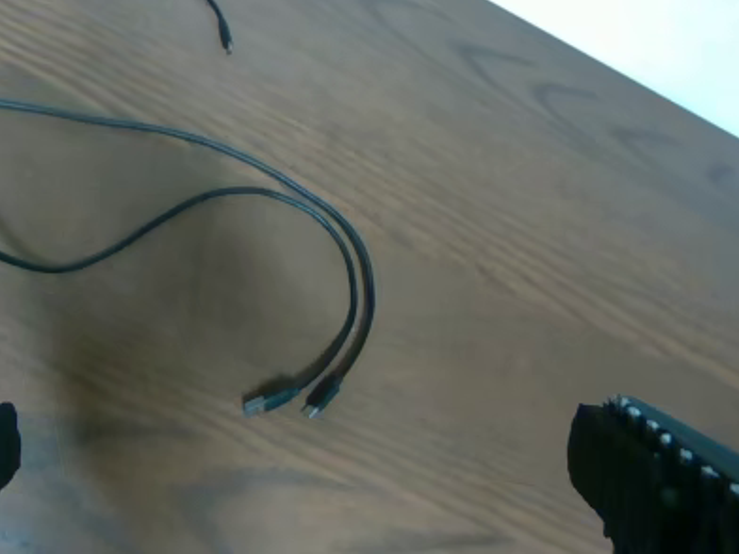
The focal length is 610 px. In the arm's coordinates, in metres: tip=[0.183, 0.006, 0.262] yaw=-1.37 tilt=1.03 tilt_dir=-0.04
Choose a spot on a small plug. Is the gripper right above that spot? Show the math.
Small plug: at (276, 392)
Going straight down, the gripper lands at: (97, 523)
Offset right in the image ≈ 0.095 m
Offset up in the image ≈ 0.078 m
Image right, in the arm's axes = (cos(yaw), sin(yaw)) = (cos(-1.37), sin(-1.37)) = (0.199, -0.980)
Image up, in the arm's axes = (-sin(yaw), cos(yaw)) = (0.980, 0.199)
Move = offset right · image right + offset up · image up = 0.095 · (0.199, -0.980) + 0.078 · (0.980, 0.199) = (0.095, -0.078) m
New position = tip + move = (0.183, 0.006) + (0.095, -0.078) = (0.278, -0.072) m
Distance to move = √(0.095² + (-0.078)²) = 0.123 m
Lined up (within 0.02 m)? 0.123 ≥ 0.02, so no
